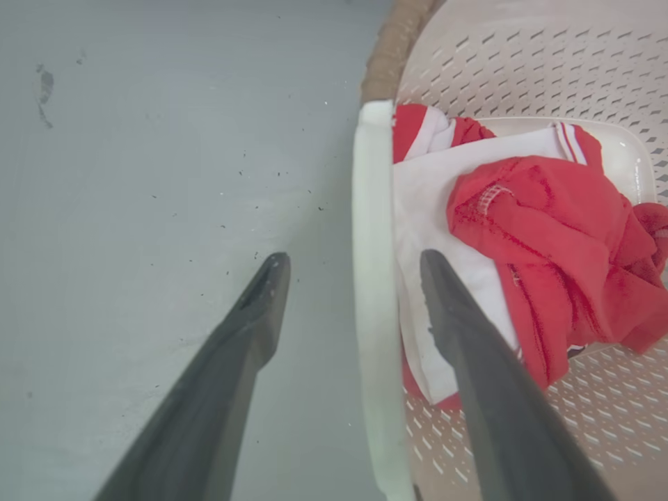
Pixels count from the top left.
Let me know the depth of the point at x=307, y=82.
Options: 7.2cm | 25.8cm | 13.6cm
25.8cm
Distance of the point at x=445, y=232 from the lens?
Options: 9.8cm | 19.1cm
19.1cm
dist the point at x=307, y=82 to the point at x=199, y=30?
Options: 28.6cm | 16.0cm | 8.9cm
8.9cm
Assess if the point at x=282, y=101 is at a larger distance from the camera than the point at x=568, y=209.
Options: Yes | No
Yes
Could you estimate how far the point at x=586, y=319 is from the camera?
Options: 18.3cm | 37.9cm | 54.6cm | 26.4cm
18.3cm
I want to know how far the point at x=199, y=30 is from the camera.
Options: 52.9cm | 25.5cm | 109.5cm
25.5cm
